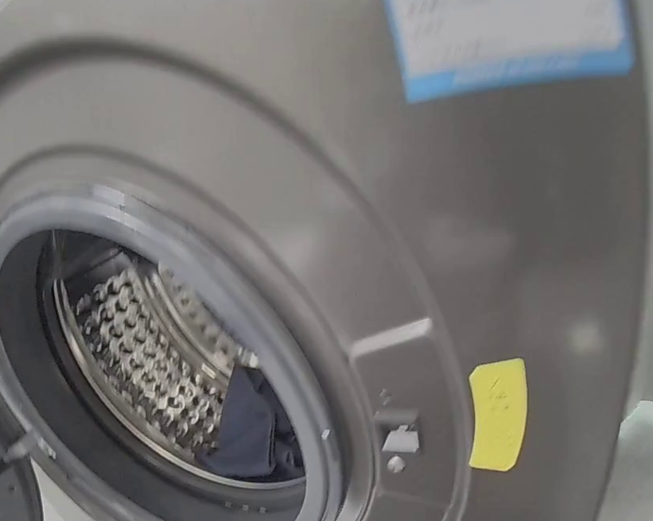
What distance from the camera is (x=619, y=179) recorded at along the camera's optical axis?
4.56 inches

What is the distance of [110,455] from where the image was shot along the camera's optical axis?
35.9cm

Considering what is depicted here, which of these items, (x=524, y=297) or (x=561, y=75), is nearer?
(x=561, y=75)

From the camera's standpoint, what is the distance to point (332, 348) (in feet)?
0.605

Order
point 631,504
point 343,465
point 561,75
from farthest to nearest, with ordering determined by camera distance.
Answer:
1. point 631,504
2. point 343,465
3. point 561,75

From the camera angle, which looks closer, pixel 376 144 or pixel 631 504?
pixel 376 144

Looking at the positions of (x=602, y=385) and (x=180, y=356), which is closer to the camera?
(x=602, y=385)

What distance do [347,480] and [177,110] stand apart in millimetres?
201

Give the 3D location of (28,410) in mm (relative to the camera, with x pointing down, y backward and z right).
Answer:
(131, -323, -291)

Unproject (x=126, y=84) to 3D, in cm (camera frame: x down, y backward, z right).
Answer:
(-7.9, -16.4, -8.2)

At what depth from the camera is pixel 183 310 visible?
0.590m

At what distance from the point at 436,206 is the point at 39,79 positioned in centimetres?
19.4

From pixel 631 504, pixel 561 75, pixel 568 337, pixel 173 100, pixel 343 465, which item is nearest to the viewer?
pixel 561 75

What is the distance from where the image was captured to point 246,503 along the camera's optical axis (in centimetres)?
33.9

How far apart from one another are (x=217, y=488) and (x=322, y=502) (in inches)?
8.08

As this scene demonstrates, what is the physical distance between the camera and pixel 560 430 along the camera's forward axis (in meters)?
0.149

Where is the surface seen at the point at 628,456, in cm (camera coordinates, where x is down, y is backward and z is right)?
(32.4, -60.9, 57.1)

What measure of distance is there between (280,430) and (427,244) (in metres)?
0.305

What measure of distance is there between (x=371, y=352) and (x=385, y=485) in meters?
0.086

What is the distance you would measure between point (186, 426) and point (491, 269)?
42.8 centimetres

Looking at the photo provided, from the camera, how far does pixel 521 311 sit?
14.1cm

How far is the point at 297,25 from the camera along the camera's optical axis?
13.3 cm

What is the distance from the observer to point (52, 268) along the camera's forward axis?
31.9cm
